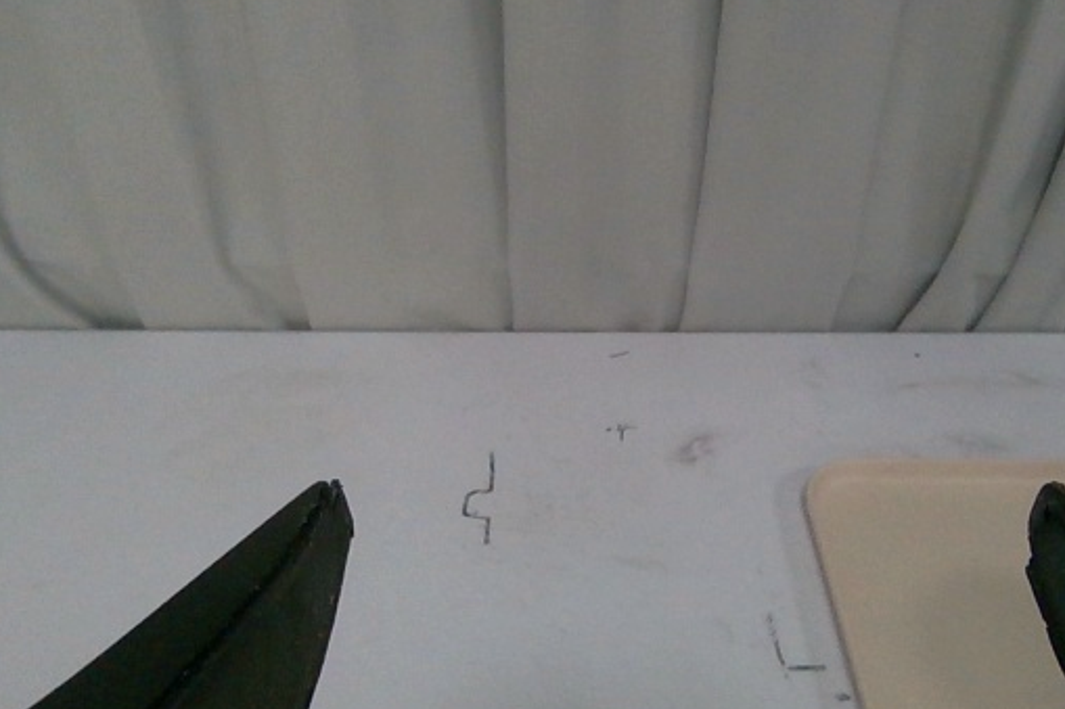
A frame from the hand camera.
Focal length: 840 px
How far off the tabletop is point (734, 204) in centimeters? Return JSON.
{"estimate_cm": 11.7}

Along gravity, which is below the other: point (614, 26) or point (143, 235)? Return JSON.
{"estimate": "point (143, 235)"}

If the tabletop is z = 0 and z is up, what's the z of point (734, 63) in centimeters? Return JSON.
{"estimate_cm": 20.6}

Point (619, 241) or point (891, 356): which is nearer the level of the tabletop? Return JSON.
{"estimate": "point (891, 356)"}

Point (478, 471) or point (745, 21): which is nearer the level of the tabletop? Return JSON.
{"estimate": "point (478, 471)"}

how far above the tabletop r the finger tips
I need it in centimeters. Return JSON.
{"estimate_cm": 25.2}

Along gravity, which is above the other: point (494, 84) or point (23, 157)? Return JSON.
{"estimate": "point (494, 84)"}

